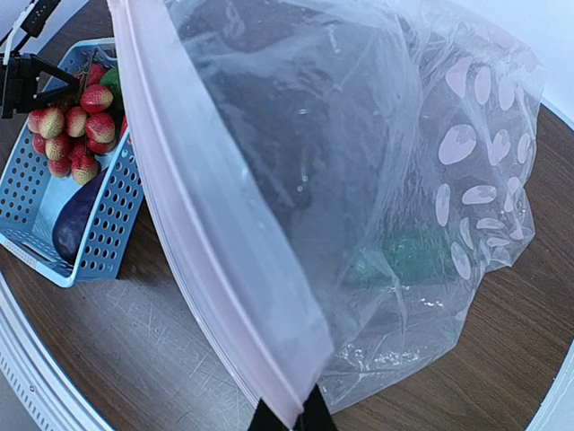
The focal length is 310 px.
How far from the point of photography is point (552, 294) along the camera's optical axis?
0.27 m

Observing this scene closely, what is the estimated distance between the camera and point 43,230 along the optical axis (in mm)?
335

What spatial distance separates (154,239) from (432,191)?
309mm

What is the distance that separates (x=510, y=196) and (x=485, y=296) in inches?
4.97

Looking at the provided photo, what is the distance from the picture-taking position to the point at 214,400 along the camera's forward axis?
0.890ft

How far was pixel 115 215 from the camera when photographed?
11.11 inches

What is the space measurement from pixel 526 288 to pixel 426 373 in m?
0.15

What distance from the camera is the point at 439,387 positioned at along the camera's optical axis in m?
0.26

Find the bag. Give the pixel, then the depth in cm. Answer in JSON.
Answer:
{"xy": [430, 179], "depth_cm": 30.0}

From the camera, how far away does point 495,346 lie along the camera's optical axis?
26.0 cm

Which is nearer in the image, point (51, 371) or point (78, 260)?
point (78, 260)

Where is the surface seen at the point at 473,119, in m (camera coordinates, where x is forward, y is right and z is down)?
(0.315, 0.222, -0.114)

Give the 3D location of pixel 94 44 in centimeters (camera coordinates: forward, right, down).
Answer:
(31.2, -27.0, -23.2)

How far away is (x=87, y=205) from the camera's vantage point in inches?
10.57

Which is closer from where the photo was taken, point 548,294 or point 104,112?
point 548,294

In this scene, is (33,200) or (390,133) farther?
(33,200)

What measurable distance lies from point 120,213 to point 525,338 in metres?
0.47

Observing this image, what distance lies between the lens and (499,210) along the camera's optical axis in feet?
0.98
